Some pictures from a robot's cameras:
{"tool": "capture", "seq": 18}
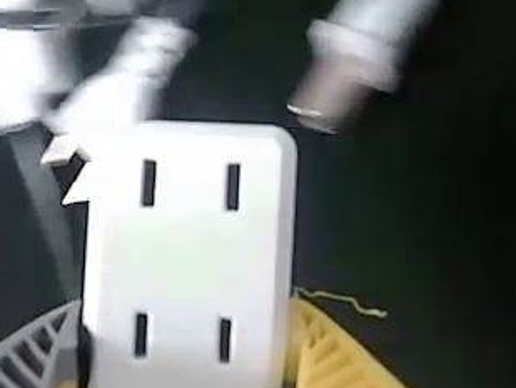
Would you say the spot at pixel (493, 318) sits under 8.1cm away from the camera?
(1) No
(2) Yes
1
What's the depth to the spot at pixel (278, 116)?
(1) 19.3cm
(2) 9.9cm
1
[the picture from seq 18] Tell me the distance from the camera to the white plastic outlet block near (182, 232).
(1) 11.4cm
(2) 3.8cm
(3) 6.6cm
1
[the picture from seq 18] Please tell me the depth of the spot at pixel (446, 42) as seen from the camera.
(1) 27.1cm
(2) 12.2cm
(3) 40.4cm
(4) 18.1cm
4
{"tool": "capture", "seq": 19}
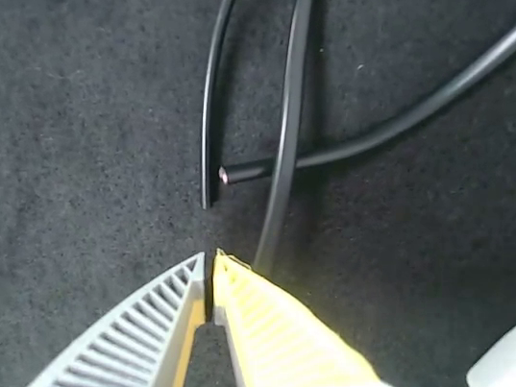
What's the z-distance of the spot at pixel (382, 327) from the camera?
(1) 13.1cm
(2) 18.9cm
1
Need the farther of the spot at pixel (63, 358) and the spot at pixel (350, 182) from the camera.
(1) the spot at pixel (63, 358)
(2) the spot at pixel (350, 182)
2
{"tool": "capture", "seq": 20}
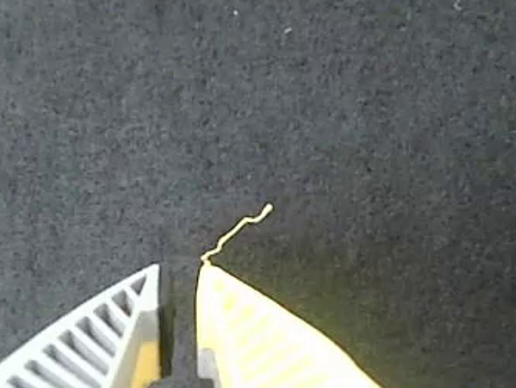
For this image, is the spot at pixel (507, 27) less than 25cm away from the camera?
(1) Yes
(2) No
1
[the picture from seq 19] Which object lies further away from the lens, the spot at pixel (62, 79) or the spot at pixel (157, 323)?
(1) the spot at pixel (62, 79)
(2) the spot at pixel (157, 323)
1
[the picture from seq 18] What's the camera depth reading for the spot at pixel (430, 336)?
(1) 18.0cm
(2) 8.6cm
1
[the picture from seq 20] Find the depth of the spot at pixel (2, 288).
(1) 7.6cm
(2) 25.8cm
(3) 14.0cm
3
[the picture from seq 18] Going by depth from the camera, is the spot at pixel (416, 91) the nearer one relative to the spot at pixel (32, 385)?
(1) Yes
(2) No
2
